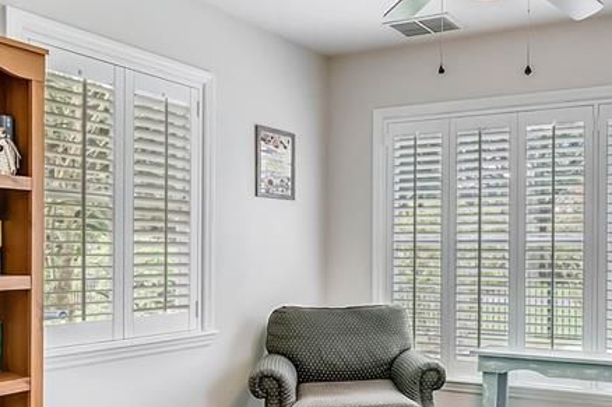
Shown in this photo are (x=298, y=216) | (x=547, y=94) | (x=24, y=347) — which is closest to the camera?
(x=24, y=347)

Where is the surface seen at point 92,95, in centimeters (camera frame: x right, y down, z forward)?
(-95, -49, 363)

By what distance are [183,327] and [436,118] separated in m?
1.98

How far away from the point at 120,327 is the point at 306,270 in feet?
4.81

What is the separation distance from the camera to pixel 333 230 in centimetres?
496

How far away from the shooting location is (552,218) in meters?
3.98

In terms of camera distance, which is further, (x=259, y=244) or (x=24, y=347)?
(x=259, y=244)

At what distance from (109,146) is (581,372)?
264cm

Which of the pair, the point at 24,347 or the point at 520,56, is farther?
the point at 520,56

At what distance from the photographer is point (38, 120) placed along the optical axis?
299cm

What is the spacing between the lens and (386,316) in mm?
4250

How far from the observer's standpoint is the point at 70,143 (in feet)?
11.6

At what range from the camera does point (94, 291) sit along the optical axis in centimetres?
357

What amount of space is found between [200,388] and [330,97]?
7.06ft

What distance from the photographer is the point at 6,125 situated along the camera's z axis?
298cm

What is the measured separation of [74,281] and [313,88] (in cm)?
214

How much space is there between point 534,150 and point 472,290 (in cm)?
94

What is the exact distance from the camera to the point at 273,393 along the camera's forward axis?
3480 millimetres

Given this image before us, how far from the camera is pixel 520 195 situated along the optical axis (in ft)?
13.5

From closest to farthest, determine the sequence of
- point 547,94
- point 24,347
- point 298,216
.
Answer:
point 24,347, point 547,94, point 298,216

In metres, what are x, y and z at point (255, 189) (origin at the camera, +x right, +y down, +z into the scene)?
(-0.28, -0.08, 4.44)

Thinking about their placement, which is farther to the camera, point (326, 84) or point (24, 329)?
point (326, 84)

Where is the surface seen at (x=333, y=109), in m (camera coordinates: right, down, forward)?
(0.22, -0.64, 5.04)
